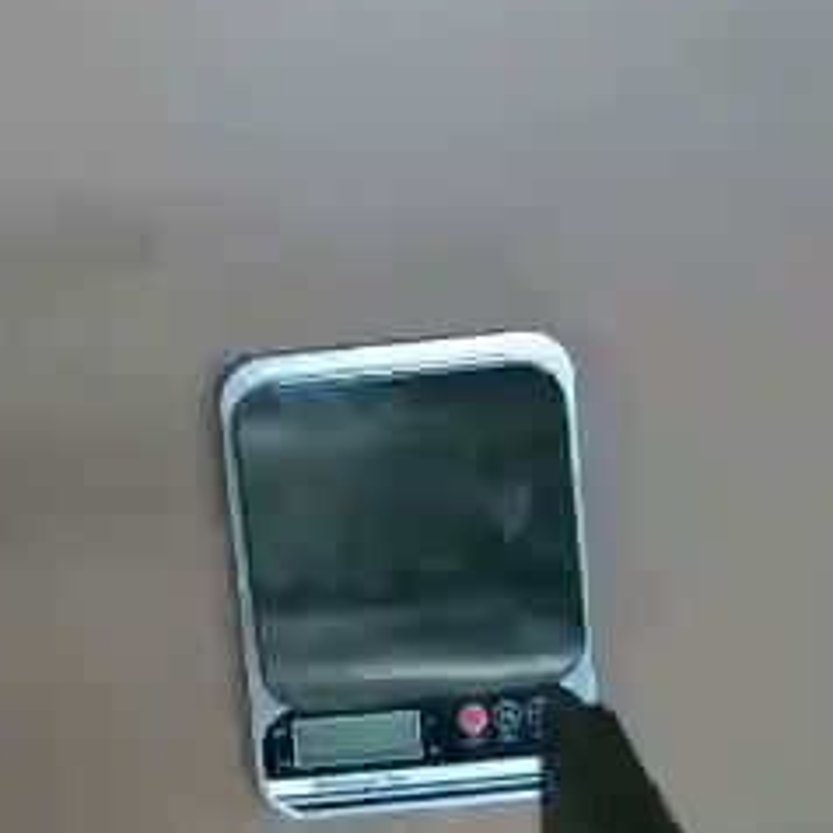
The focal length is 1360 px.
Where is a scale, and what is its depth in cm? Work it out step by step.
Position in the image: (400, 477)
Edge pixels: (239, 592), (587, 560)
Size in pixels = √((587 - 239)² + (592 - 560)²) = 349 px
True size ≈ 14.6 cm
Depth = focal length × true size / size in pixels = 1360 × 14.6 / 349 = 56.9 cm
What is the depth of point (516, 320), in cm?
57.5
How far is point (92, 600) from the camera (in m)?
0.587
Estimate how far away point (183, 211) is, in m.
0.569
